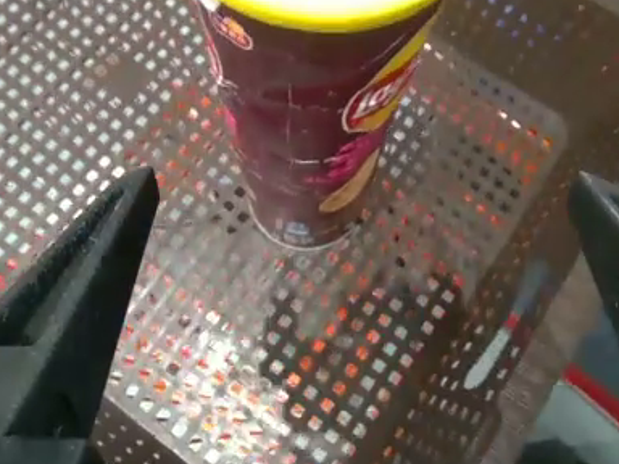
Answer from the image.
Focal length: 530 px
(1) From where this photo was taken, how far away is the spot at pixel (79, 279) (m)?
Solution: Approx. 0.092 m
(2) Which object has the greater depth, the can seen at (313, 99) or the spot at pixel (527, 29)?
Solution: The spot at pixel (527, 29)
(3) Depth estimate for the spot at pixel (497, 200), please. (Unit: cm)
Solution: Approx. 32.5 cm
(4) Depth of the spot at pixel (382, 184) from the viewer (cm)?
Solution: Approx. 32.7 cm
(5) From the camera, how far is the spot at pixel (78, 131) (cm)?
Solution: Approx. 34.3 cm
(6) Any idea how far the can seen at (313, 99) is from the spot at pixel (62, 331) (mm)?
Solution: Approx. 94 mm
